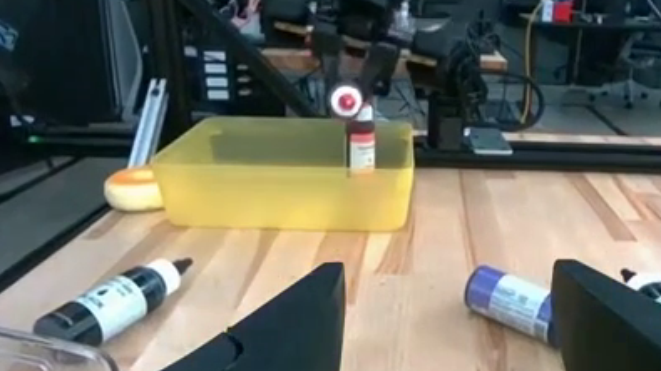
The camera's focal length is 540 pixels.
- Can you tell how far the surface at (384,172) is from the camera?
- 51.3 centimetres
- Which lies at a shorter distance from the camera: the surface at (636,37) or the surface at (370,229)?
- The surface at (370,229)
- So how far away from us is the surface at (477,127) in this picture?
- 77.7 centimetres
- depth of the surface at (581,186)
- 63.9 centimetres
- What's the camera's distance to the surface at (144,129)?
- 70.6 centimetres
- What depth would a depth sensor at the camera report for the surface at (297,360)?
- 7.5 centimetres
